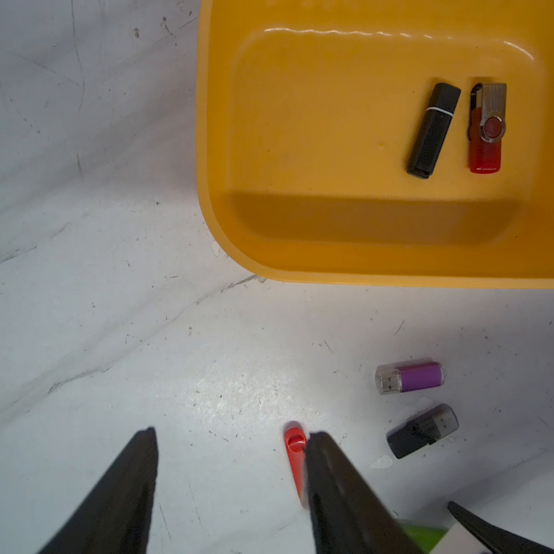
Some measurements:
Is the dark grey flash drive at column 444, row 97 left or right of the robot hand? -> Horizontally, the dark grey flash drive at column 444, row 97 is offset from the gripper to the right.
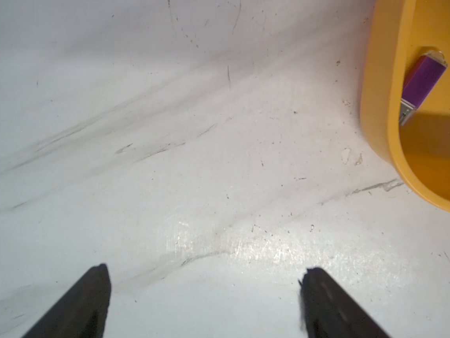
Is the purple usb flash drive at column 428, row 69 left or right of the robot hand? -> Horizontally, the purple usb flash drive at column 428, row 69 is offset from the gripper to the right.
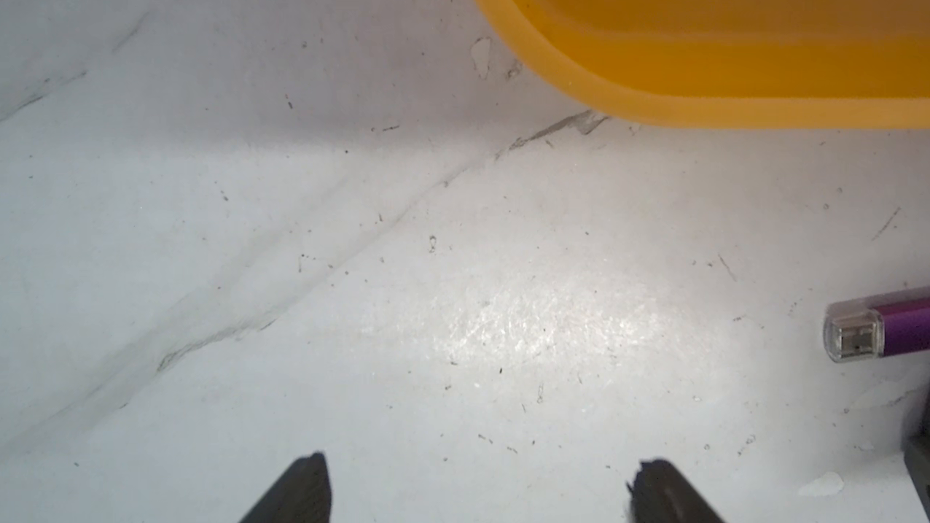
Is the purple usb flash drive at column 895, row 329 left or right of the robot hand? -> Horizontally, the purple usb flash drive at column 895, row 329 is offset from the gripper to the right.
